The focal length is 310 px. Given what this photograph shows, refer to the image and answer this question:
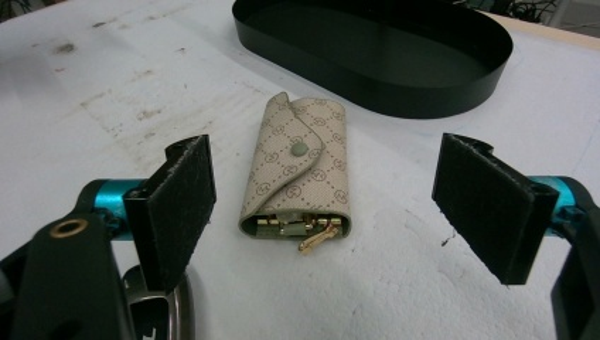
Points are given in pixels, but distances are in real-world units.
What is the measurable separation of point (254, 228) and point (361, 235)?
64 millimetres

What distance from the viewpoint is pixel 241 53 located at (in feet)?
1.09

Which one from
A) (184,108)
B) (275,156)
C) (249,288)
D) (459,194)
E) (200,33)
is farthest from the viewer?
(200,33)

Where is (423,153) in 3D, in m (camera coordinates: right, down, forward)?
(0.088, -0.011, 0.219)

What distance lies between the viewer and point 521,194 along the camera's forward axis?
0.235 feet

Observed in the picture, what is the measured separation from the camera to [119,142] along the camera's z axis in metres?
0.25

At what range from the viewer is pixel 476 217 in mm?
87

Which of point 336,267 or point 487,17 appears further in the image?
point 487,17

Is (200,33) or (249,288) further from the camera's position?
(200,33)

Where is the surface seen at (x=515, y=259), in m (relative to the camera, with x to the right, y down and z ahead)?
(0.053, 0.022, 0.075)

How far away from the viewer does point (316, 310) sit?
15.4 centimetres

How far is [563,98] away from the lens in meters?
0.25

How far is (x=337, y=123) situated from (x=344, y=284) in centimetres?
10.8

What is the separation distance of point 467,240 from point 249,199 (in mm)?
112

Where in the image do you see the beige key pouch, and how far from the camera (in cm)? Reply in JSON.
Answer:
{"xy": [297, 170], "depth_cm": 17.5}

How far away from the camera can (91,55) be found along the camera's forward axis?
1.179ft

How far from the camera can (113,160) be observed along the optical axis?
0.24 metres

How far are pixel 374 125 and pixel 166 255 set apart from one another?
19.8cm
